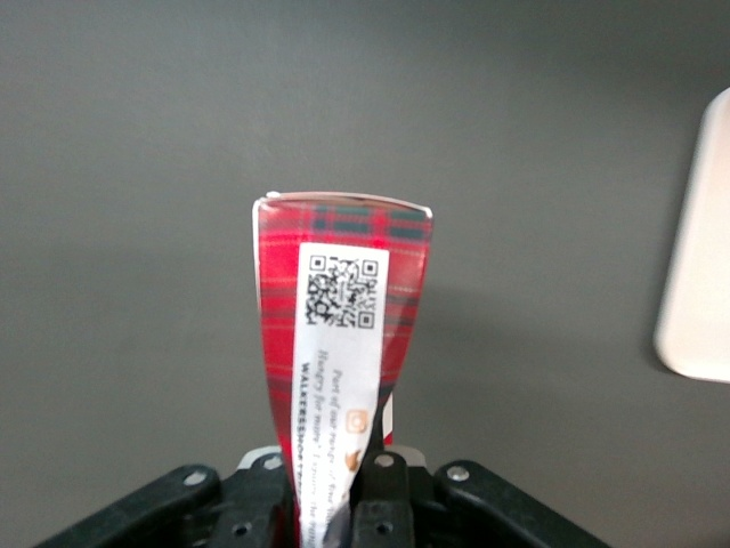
### What is the direct line distance between the spot @ <698, 275> and the box @ <343, 309> (metres)?
0.438 m

### Along the viewing direction, how far away is the spot @ <698, 275> (metres)?
0.405 m

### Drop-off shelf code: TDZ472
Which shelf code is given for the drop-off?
The drop-off shelf code is TDZ472.

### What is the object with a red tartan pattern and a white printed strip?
A cardboard box

### Estimate how far from the lens the spot at pixel <234, 491> is. Report lengths in metres.
0.108 m

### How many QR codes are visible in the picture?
Just one

### As seen in the photo, which lies farther from the camera: the spot at pixel <120, 333> or the box @ <343, 309>?
the spot at pixel <120, 333>

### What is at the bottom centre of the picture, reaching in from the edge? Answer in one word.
Gripper

